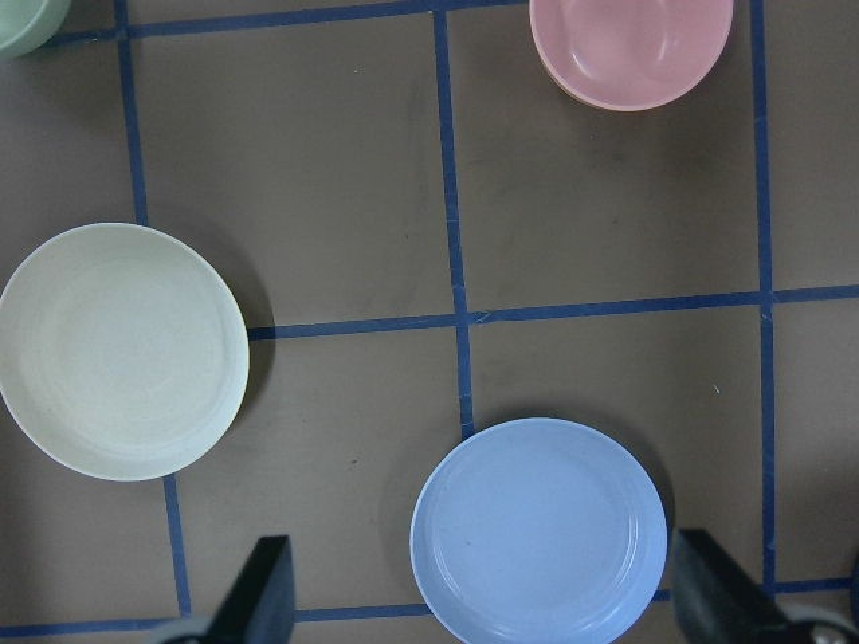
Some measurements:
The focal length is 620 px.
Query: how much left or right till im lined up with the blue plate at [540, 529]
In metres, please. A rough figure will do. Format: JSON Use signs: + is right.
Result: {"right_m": 0.08}
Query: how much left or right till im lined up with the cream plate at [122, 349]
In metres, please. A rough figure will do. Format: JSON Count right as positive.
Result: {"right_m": -0.26}
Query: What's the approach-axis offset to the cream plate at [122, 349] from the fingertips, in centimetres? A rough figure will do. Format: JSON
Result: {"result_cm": 34}
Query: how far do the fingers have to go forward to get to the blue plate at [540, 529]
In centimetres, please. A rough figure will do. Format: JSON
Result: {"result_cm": 34}
